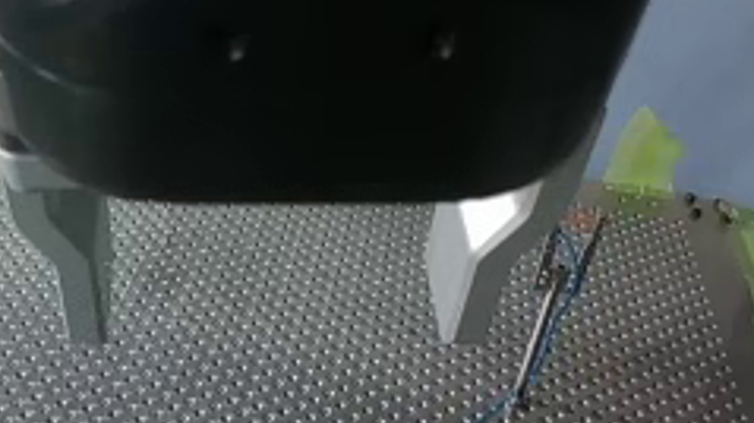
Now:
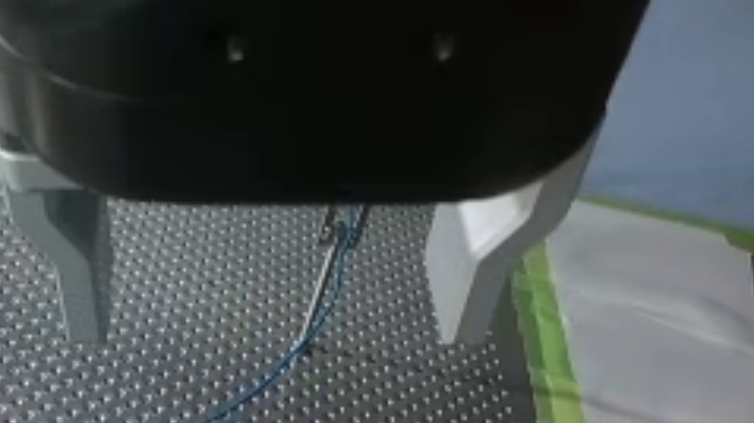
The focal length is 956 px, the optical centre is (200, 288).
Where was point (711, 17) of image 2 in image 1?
out of view
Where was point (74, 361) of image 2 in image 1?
[271, 414]
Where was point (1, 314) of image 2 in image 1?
[197, 365]
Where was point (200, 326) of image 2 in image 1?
[402, 378]
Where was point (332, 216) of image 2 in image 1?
[548, 259]
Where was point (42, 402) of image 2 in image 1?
out of view
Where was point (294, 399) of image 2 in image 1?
out of view
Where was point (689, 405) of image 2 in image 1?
out of view
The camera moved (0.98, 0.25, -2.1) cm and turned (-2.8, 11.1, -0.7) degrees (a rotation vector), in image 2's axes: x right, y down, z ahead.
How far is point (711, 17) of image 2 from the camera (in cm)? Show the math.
Match in image 1: out of view, so can't triangulate
Depth by eye ≈ 138.4 cm
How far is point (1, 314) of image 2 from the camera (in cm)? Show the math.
Match in image 1: (197, 365)
Lens distortion: small
With the camera's turn undone = (197, 365) rotated by (2.8, -11.1, 0.7) degrees = (9, 318)
Parallax in x = 9 - 1 = 8 px, too small to triangulate
Depth by eye ≈ 75.6 cm
